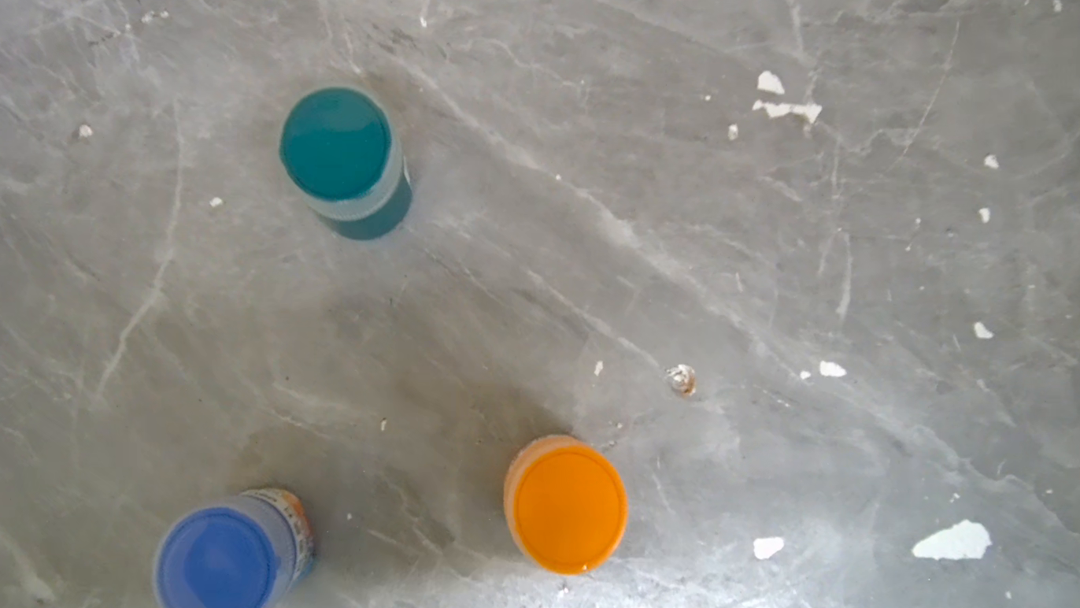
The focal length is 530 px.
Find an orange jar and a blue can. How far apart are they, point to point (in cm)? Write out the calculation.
Orange jar: pixel (564, 488), depth ~ 14.3 cm
Blue can: pixel (238, 550), depth ~ 14.1 cm
Offset in the image plane ~ 8.9 cm
Depth offset = 14.3 - 14.1 = 0.2 cm
Total distance = sqrt(offset in the image plane**2 + depth offset**2) = sqrt(8.9**2 + 0.2**2) = 8.9 cm
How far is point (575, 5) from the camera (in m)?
0.18
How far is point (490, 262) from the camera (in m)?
0.18
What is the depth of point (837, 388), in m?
0.18
